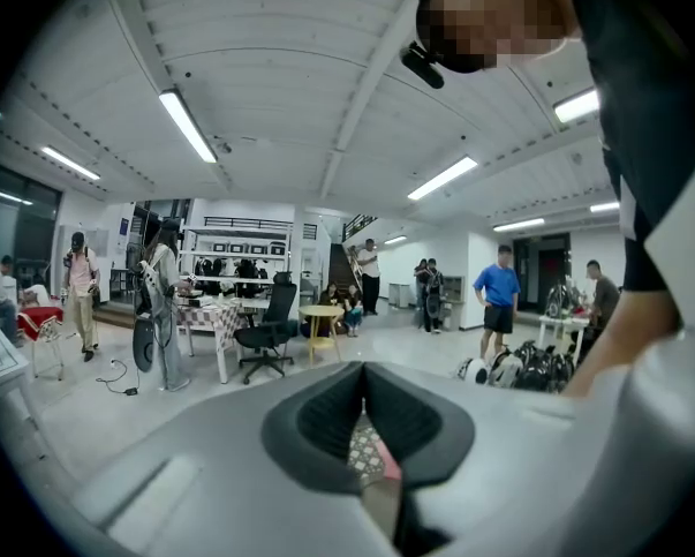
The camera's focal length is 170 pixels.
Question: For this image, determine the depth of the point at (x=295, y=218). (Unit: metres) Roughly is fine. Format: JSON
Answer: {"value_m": 3.3}

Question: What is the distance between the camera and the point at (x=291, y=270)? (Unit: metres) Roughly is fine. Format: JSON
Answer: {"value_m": 3.3}

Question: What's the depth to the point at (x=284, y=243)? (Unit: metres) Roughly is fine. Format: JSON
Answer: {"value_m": 2.9}

